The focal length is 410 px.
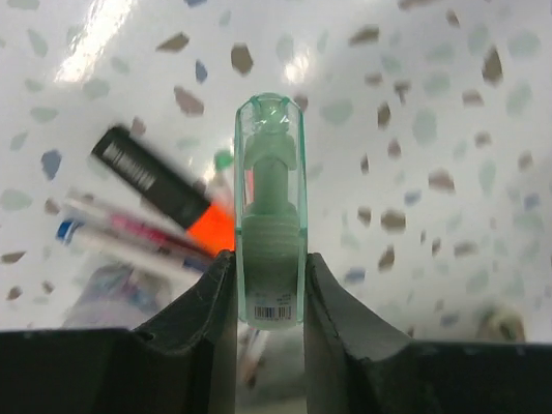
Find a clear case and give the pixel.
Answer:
(269, 237)

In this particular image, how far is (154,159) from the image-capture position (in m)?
0.242

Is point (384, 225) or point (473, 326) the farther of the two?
point (473, 326)

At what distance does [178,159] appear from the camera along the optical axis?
0.252m

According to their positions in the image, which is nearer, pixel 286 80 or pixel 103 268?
pixel 286 80

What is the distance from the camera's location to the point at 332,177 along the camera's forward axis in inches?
10.34

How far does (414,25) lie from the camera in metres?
0.227

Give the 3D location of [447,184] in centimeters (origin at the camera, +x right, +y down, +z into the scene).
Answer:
(11.4, -1.5, 27.0)

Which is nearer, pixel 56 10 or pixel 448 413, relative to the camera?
pixel 448 413

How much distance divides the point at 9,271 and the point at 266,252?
238mm

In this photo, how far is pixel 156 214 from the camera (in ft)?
0.875

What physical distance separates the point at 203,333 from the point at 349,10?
20.3 cm

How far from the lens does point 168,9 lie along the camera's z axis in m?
0.216

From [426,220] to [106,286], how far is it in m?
0.217

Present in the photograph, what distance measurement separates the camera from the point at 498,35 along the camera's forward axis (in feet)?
0.759

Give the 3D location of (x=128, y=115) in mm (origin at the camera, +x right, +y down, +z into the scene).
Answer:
(-86, -54, 238)

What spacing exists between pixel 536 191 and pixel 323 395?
0.262 m

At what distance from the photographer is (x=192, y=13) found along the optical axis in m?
0.218
